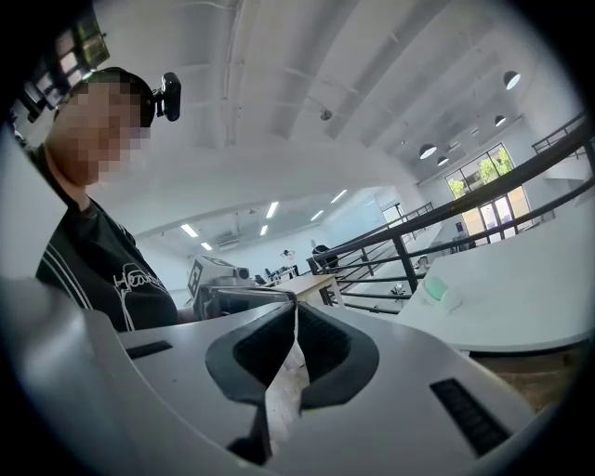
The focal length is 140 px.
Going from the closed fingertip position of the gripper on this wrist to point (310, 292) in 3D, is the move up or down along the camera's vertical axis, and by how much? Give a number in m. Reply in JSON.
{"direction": "down", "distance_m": 0.551}

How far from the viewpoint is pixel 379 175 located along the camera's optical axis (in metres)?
3.897

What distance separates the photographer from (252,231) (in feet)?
22.380

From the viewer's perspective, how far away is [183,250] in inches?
228.08

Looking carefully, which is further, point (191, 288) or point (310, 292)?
point (310, 292)

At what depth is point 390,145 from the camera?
13.512 feet

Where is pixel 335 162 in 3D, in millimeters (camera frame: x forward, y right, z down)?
(3217, 952, -1836)

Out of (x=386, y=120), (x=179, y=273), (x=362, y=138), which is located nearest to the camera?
(x=386, y=120)

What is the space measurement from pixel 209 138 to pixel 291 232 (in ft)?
19.152

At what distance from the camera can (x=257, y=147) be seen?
2.501 meters

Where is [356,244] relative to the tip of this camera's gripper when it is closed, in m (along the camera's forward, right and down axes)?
(1.201, 0.588, 0.031)

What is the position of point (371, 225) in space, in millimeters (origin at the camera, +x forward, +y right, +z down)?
(5751, 3275, -440)

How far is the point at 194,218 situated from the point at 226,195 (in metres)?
0.599

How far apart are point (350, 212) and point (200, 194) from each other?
615.0 centimetres

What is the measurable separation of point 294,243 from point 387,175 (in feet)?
17.154

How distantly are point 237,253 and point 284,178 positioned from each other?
5284mm

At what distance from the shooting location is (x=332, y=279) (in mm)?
1569

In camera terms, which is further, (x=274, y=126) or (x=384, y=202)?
(x=384, y=202)

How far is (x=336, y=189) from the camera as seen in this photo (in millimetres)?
3035

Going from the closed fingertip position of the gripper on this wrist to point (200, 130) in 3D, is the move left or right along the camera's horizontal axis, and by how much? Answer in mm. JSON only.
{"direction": "left", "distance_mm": 1645}

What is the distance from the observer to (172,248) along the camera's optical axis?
5.159 m

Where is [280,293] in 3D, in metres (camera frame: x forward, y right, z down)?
(0.158, -0.020, 0.069)

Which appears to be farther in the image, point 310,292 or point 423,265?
point 423,265

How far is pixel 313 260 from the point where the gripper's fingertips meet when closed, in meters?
2.113

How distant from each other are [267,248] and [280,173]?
5117 mm

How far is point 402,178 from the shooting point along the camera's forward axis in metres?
4.580

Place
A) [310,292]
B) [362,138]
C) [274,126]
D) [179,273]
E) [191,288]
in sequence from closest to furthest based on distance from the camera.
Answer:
[191,288] → [310,292] → [274,126] → [362,138] → [179,273]
